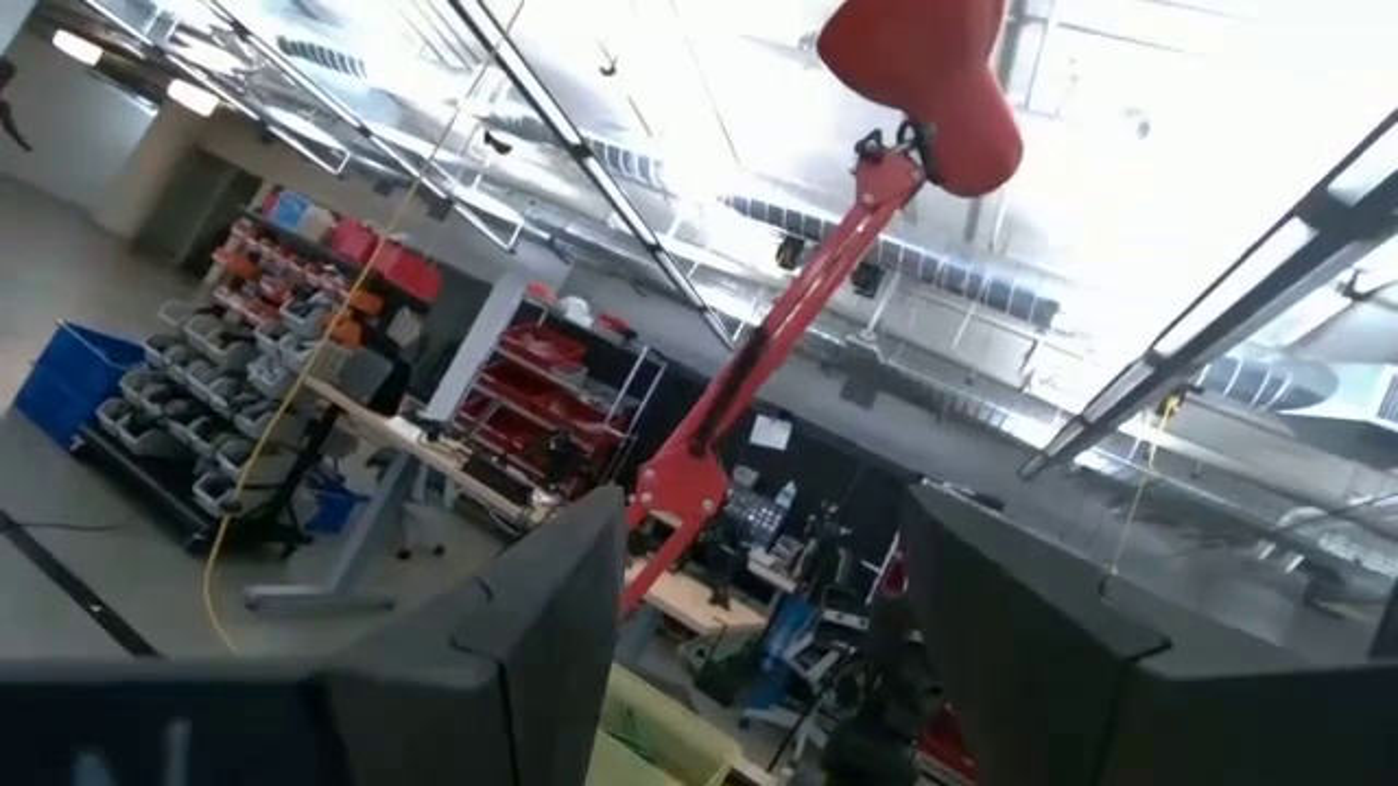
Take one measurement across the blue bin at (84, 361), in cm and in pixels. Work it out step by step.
Physical size: about 44.6 cm
Edges: (35, 422), (104, 335)
Size in the image = sqrt((104 - 35)^2 + (422 - 335)^2) = 111 px
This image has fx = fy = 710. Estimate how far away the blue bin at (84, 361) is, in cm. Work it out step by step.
Depth = focal length * physical size / size in the image = 710 * 44.6 / 111 = 285.3 cm
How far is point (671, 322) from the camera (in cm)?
526.9
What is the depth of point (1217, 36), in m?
2.252
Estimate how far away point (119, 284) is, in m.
4.430
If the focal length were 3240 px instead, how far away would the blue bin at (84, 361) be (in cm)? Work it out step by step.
Depth = focal length * physical size / size in the image = 3240 * 44.6 / 111 = 1301.8 cm
